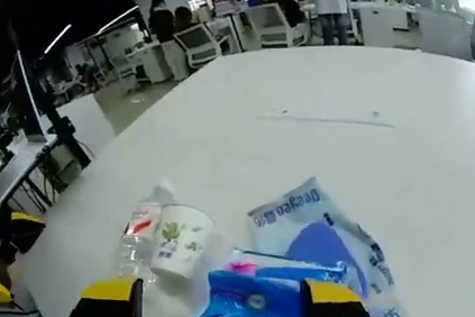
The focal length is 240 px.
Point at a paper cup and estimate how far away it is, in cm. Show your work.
Position in the image: (183, 229)
Edges: (154, 233), (204, 248)
Size in pixels = √((204 − 154)² + (248 − 233)²) = 52 px
Physical size ≈ 6.1 cm
Distance from the camera = focal length × physical size / size in pixels = 240 × 6.1 / 52 = 28.2 cm
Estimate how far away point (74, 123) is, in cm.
171.6
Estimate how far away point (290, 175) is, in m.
0.35
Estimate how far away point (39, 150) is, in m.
0.45
